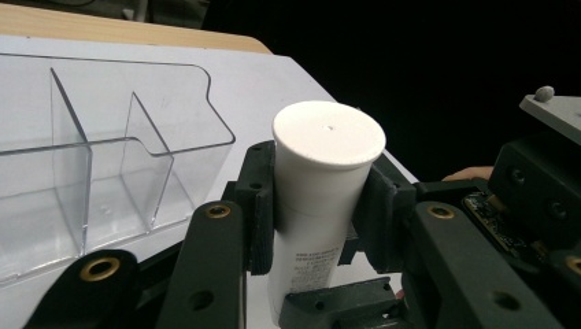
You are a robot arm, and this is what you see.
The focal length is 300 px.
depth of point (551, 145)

Depth: 116 millimeters.

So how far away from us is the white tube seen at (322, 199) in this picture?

85 millimeters or so.

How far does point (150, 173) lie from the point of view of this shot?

Approximately 161 millimeters.

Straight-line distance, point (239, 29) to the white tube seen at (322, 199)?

Just about 1299 millimeters.

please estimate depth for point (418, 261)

72 millimeters.

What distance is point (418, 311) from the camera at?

Around 71 millimeters.

